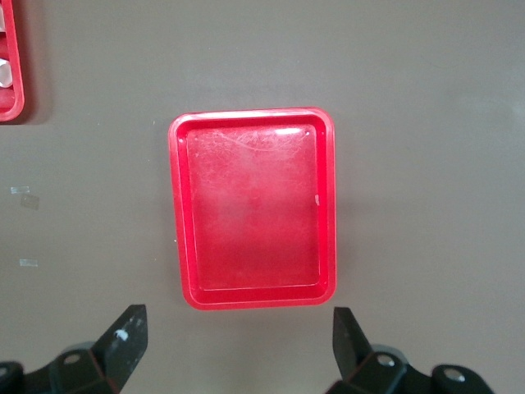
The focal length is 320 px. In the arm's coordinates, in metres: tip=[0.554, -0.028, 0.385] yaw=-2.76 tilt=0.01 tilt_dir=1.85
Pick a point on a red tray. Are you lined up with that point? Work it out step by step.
Red tray: pixel (253, 207)
Going straight down, the gripper lands at: (256, 204)
Error right in the image: about -0.006 m
Error up in the image: about -0.005 m
Image right, in the arm's axes = (cos(yaw), sin(yaw)) = (cos(-2.76), sin(-2.76)) = (-0.928, -0.372)
Image up, in the arm's axes = (-sin(yaw), cos(yaw)) = (0.372, -0.928)
Move = error right * image right + error up * image up = -0.006 * (-0.928, -0.372) + (-0.005) * (0.372, -0.928) = (0.004, 0.007) m
Goal = tip + move = (0.554, -0.028) + (0.004, 0.007) = (0.558, -0.021) m
Length of the move = sqrt(0.004^2 + 0.007^2) = 0.008 m
Lined up (within 0.02 m)? 0.008 < 0.02, so yes
